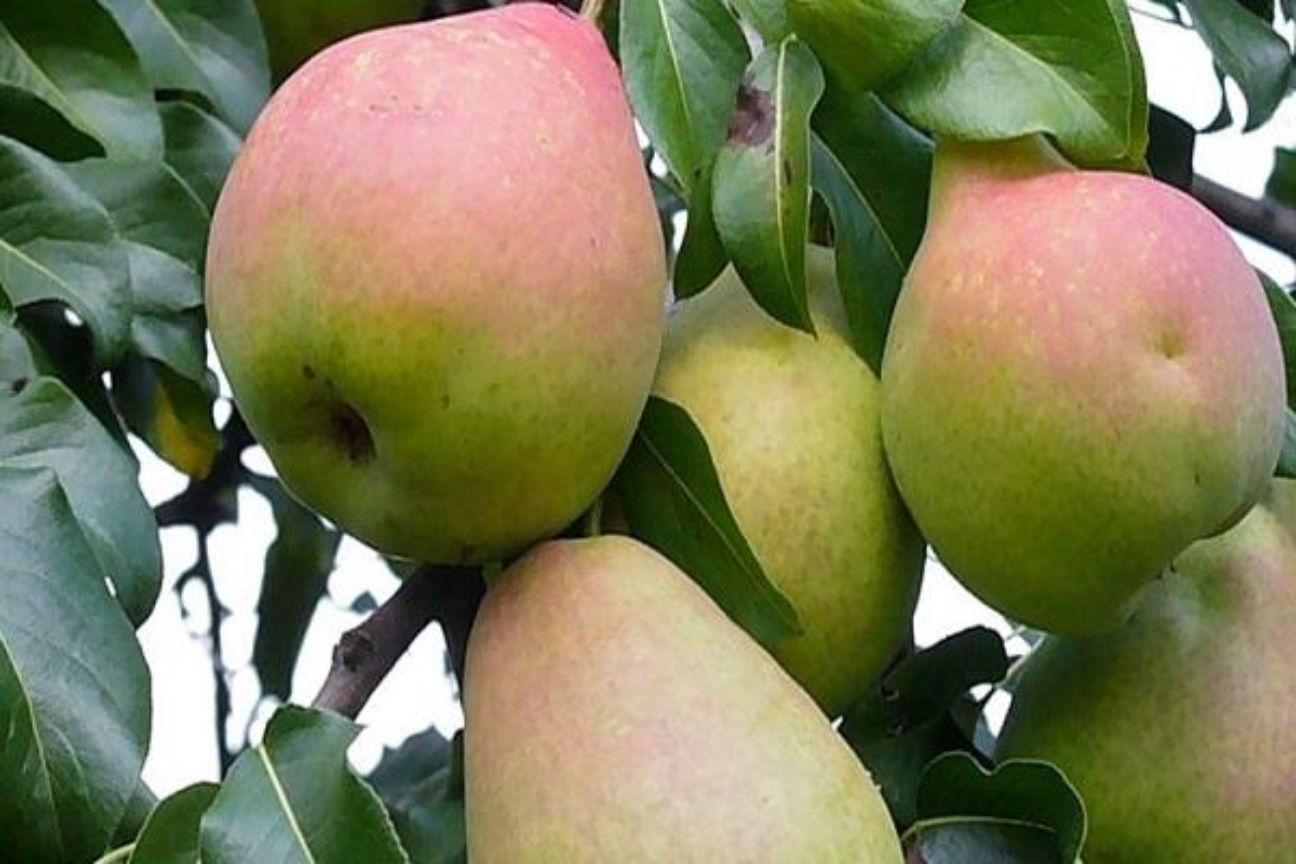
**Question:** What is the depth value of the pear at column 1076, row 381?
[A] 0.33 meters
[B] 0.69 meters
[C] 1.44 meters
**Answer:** B

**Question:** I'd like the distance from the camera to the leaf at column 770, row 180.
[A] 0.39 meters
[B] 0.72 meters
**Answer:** B

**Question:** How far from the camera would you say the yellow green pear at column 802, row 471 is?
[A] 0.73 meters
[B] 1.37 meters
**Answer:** A

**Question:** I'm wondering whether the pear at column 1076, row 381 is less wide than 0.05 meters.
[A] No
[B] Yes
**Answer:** A

